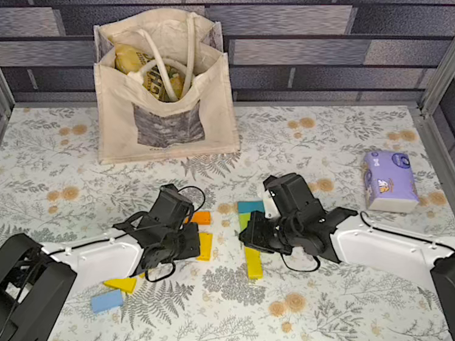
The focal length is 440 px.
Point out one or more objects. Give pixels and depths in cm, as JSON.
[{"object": "beige canvas tote bag", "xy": [163, 77], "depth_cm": 97.5}]
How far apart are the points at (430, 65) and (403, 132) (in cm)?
19.5
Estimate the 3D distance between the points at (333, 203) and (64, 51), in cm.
77.1
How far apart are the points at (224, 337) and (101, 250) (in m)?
0.385
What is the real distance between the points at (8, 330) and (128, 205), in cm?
57.7
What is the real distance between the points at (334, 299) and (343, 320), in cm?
4.1
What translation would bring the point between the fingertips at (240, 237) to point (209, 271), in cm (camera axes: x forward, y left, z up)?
1.0, 6.4, -7.4
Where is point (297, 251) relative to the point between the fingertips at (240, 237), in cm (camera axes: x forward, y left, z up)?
4.1, -12.7, -4.0
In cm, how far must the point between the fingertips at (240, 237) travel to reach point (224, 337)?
19.4
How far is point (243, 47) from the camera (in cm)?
113.8
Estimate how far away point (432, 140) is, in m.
1.210
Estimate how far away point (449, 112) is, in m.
1.201
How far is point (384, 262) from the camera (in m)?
0.584
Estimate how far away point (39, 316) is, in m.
0.463
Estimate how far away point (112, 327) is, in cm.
85.6
